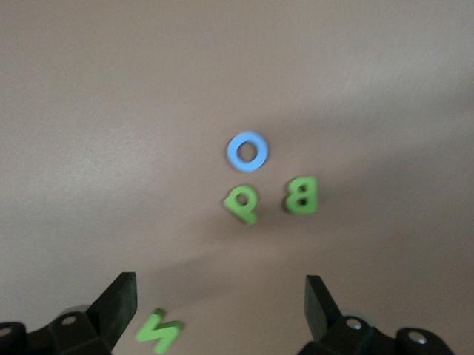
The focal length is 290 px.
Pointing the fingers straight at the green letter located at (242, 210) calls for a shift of 1.3 centimetres to the right and 2.8 centimetres up.
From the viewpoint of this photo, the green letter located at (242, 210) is 25.5 centimetres away.
